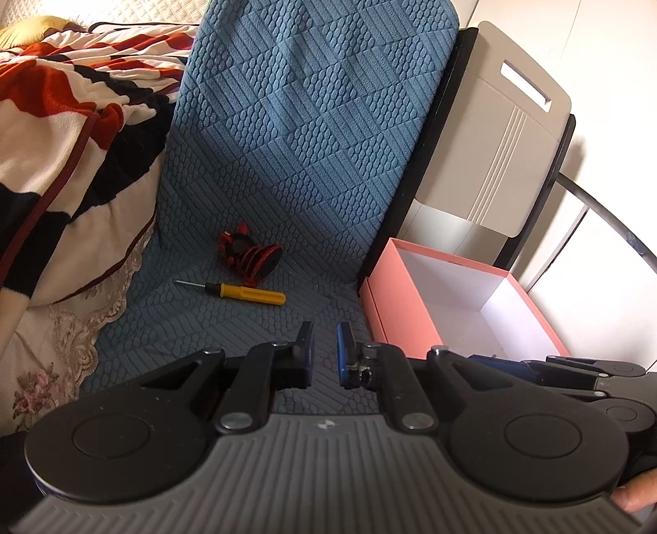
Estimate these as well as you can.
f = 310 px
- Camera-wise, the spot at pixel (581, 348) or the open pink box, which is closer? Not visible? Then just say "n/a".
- It looks like the open pink box is nearer.
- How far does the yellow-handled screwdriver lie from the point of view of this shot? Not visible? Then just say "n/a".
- Estimated at 426 mm.
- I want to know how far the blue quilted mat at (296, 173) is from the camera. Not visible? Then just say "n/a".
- It's roughly 448 mm from the lens.
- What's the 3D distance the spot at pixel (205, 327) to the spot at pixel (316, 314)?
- Roughly 171 mm in a straight line.
